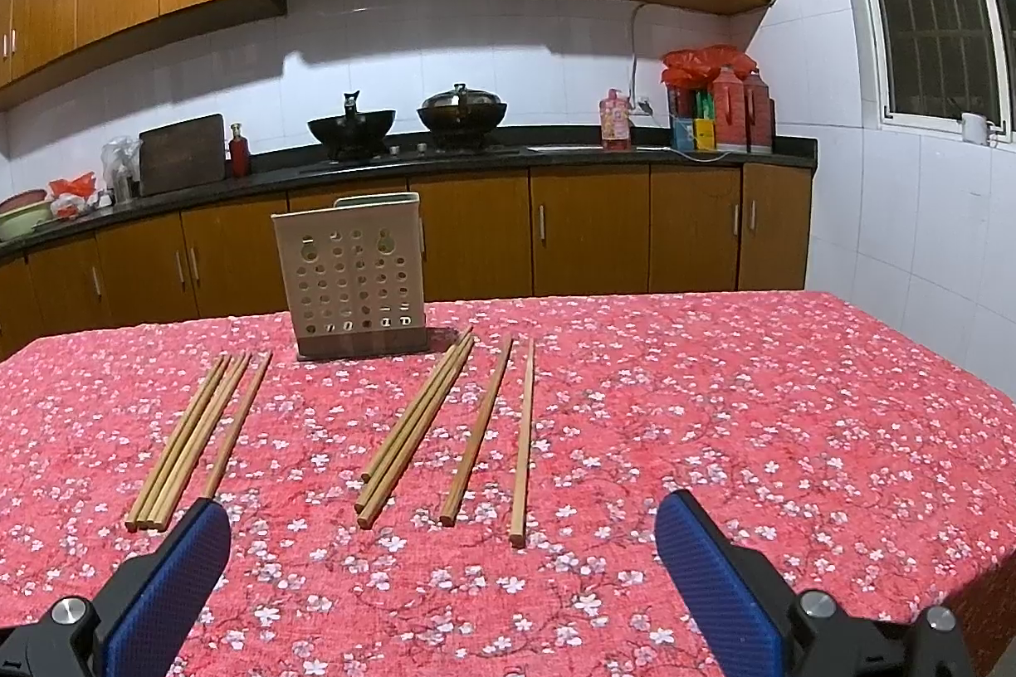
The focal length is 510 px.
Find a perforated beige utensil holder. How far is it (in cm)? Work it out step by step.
Position in the image: (350, 260)
Opposite edges: (285, 283), (421, 271)
Span in the image = sqrt((421 - 285)^2 + (283 - 271)^2) = 137 px
Actual span ≈ 12.6 cm
Depth = focal length * actual span / span in the image = 510 * 12.6 / 137 = 46.9 cm
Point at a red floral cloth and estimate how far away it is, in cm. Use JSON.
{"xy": [414, 657], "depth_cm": 19.0}
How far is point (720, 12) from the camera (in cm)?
171.6
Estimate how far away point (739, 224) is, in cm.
159.4
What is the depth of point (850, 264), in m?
1.412
